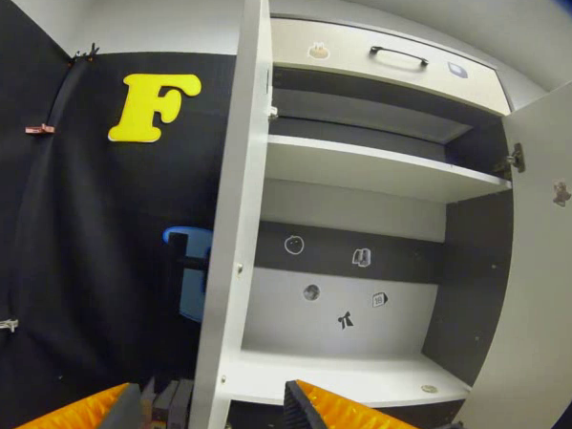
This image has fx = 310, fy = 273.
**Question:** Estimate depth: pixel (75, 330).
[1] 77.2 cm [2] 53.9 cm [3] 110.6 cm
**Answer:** 1

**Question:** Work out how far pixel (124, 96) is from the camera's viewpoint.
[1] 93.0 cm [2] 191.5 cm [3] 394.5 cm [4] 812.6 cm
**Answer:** 1

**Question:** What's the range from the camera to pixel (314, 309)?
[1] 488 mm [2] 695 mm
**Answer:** 2

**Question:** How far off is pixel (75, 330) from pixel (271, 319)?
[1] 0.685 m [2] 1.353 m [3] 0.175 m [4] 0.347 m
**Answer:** 1

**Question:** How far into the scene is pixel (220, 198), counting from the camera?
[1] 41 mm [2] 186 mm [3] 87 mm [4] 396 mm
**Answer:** 2

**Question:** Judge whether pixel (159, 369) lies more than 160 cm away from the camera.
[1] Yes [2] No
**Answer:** 2

